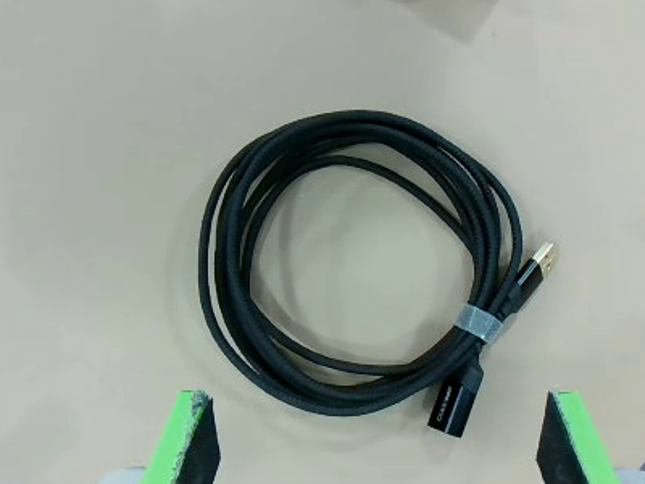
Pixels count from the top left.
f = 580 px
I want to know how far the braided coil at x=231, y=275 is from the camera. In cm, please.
The camera is 24 cm from the braided coil at x=231, y=275.

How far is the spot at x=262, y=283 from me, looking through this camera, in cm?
About 26 cm.

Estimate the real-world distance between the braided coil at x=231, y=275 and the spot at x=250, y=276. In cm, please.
Around 2 cm.

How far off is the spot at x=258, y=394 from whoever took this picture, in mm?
259 mm, roughly.

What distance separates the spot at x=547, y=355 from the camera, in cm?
Roughly 24 cm.

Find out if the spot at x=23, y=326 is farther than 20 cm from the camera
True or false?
true

